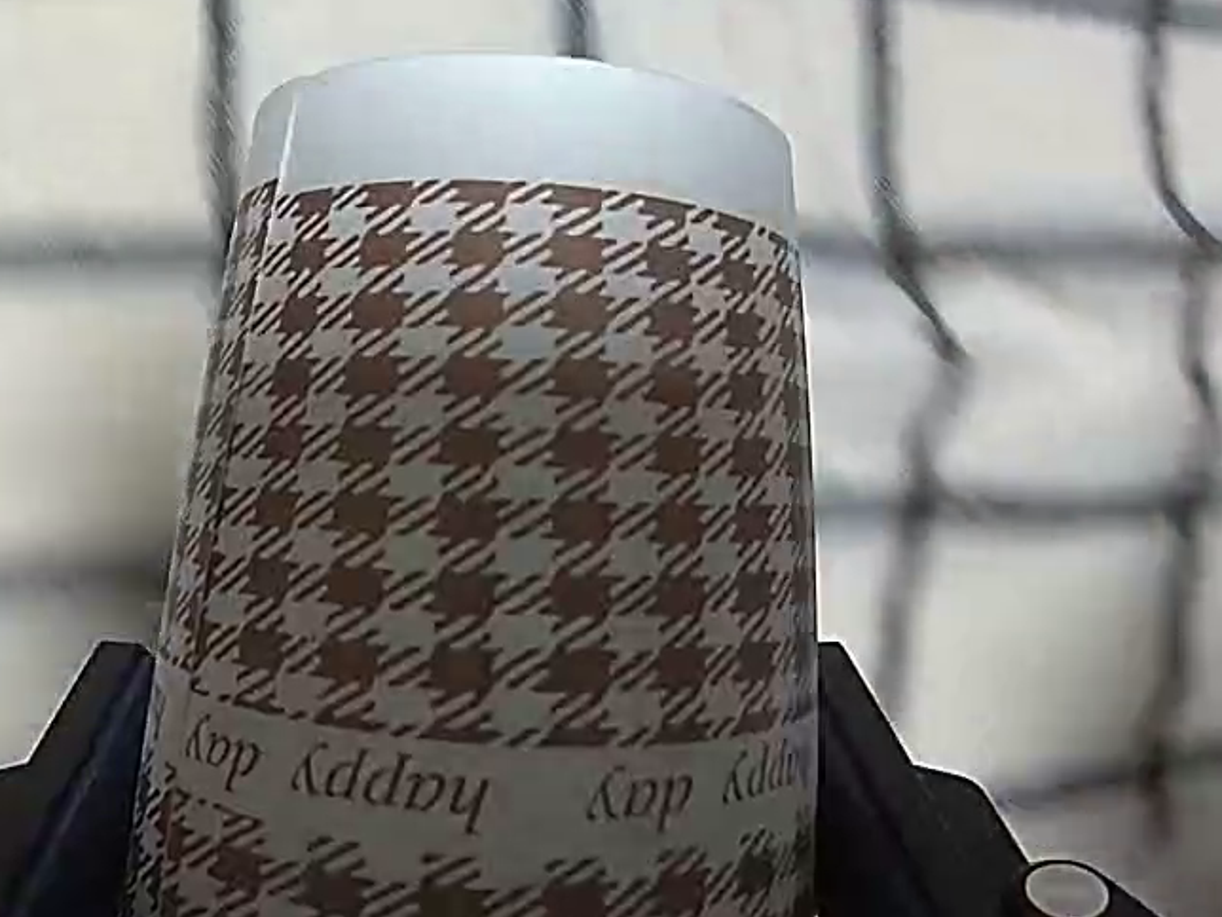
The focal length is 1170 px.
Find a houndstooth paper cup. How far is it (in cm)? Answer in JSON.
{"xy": [482, 642], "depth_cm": 7.8}
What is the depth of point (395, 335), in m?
0.09
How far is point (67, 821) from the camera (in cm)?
8.2
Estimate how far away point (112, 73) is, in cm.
17.5
